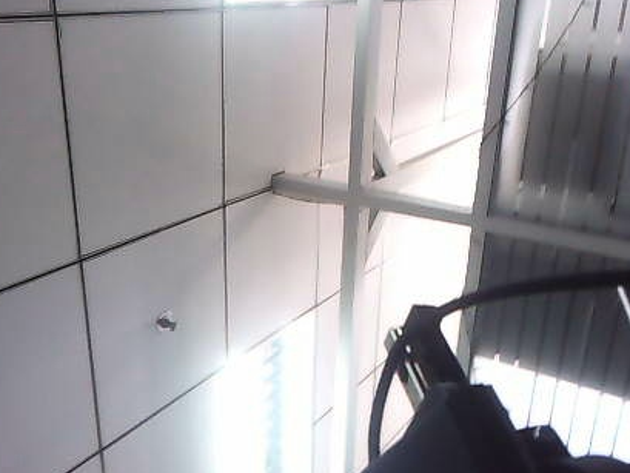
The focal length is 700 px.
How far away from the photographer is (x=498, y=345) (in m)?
2.03

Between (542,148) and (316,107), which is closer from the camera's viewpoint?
(542,148)

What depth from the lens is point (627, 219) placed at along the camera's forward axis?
5.785 feet

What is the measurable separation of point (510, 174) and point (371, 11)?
0.60 m

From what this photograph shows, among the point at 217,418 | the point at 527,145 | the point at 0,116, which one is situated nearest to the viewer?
the point at 0,116

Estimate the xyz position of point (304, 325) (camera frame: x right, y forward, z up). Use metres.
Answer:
(-0.040, 2.562, -0.329)

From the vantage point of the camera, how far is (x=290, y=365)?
100.15 inches

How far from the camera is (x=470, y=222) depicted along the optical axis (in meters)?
1.95

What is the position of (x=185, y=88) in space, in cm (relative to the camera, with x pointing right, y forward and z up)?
(-33.8, 182.1, 38.7)

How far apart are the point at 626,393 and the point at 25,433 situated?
150.5cm

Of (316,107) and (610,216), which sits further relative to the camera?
(316,107)

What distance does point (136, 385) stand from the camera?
6.189ft

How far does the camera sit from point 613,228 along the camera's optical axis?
178.8 cm

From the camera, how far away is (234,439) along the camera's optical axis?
92.21 inches

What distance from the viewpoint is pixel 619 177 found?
174.6 centimetres

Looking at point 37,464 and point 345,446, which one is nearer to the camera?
point 37,464

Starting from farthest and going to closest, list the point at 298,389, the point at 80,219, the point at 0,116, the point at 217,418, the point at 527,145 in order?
the point at 298,389 → the point at 217,418 → the point at 527,145 → the point at 80,219 → the point at 0,116

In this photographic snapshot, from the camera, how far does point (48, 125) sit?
1.49 m

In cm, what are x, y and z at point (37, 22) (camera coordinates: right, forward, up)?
(-57.3, 142.7, 44.3)

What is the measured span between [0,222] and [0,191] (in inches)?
2.60

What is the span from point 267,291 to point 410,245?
0.90 m

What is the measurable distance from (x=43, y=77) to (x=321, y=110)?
3.581 ft

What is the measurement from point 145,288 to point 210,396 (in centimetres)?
51.3
